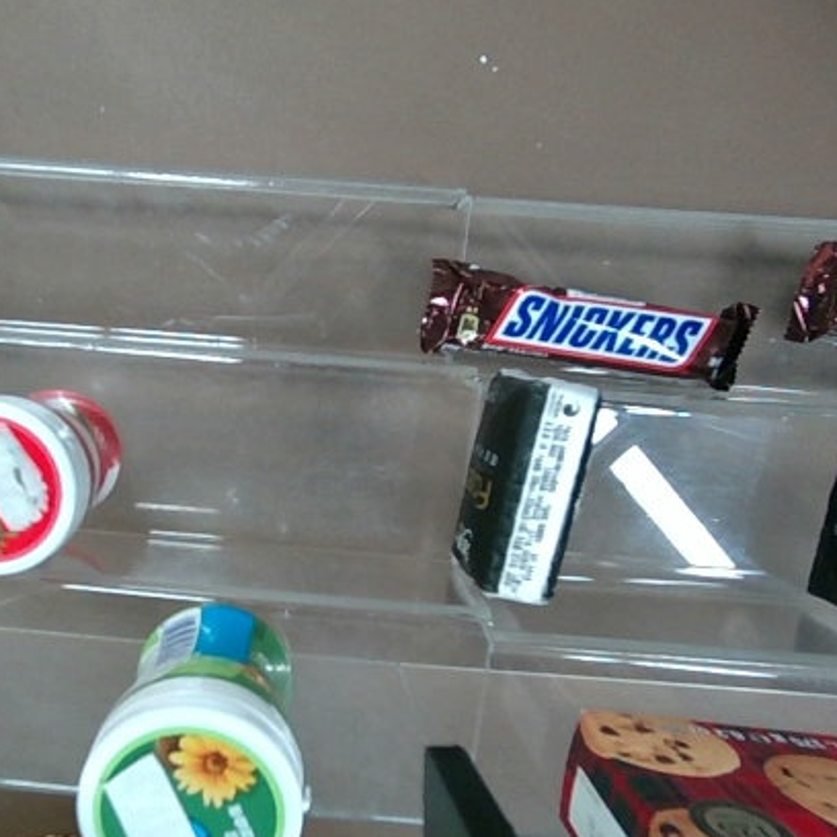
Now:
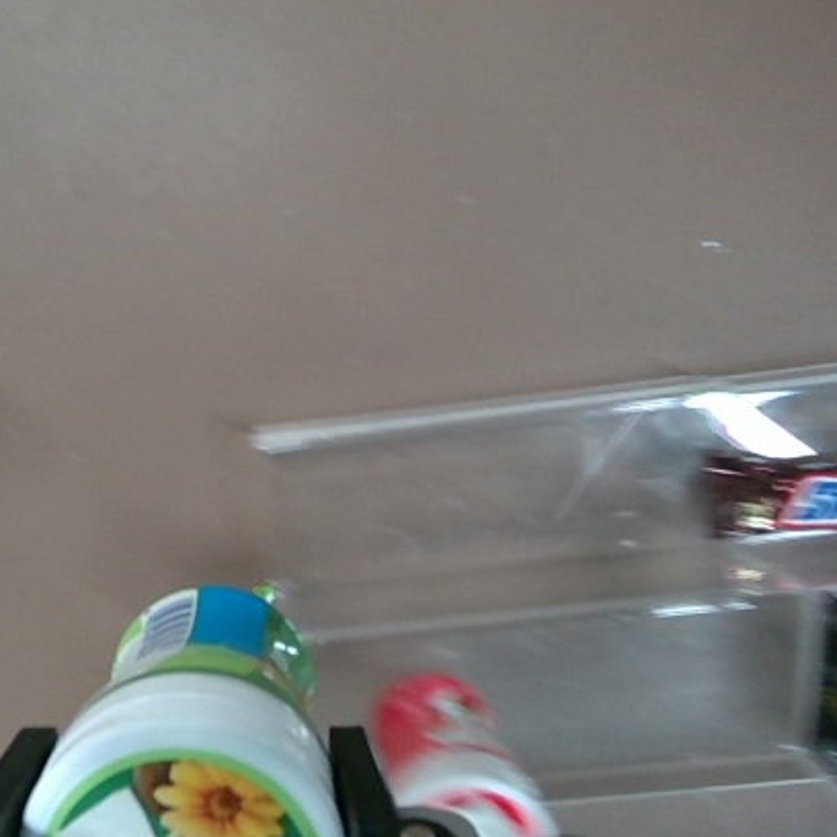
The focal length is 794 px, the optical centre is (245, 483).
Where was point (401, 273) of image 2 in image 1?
[163, 13]
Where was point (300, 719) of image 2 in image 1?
moved
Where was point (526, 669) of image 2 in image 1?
[225, 479]
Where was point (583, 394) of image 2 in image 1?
[330, 186]
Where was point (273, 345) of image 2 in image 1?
[18, 62]
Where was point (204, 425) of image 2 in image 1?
out of view
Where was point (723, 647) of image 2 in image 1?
[432, 495]
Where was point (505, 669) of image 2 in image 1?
[204, 475]
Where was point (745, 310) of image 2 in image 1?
[507, 133]
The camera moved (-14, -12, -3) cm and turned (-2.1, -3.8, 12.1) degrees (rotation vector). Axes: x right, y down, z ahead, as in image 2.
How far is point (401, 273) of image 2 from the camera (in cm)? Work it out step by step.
In image 1: (163, 13)
Lens distortion: small
With the camera's turn undone = (163, 13) rotated by (2.1, 3.8, -12.1) degrees = (113, 0)
Parallax in x = 113 - 401 = -288 px
Pixels from centre = 113 - 245 = -132 px
Depth = (focal length · move right - pixels from centre · move ahead) / parallax = (794 · (-14) - (-132) · (-3)) / (-288) = (-11116 - 396) / (-288) = -11512 / (-288) = 40.0 cm
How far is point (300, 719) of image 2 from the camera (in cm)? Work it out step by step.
In image 1: it moved, so can't triangulate
Depth ≈ 14.3 cm
